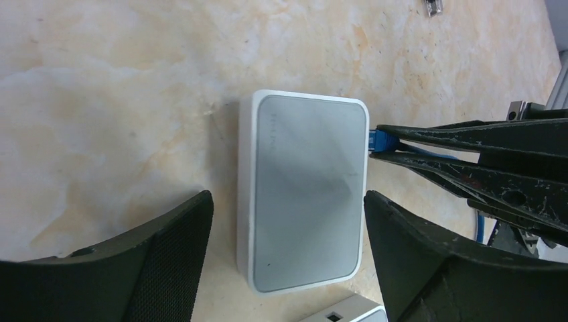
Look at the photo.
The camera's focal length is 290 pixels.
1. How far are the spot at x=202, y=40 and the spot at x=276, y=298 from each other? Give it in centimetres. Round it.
15 centimetres
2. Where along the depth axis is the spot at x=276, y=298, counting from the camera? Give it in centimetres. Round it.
17 centimetres
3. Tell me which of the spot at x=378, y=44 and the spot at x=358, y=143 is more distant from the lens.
the spot at x=378, y=44
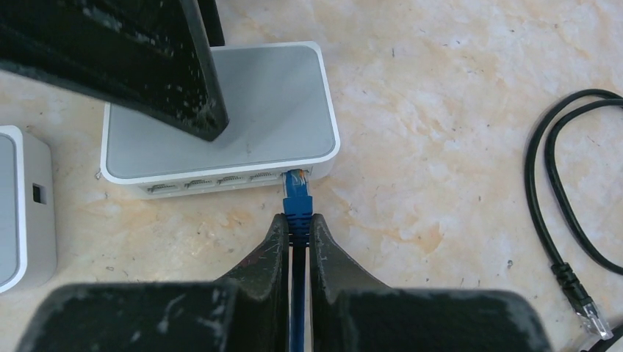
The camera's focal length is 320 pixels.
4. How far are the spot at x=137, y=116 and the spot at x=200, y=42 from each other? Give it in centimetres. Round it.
7 centimetres
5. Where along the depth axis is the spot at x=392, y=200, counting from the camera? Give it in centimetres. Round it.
19 centimetres
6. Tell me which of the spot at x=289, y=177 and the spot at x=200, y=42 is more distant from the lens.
the spot at x=289, y=177
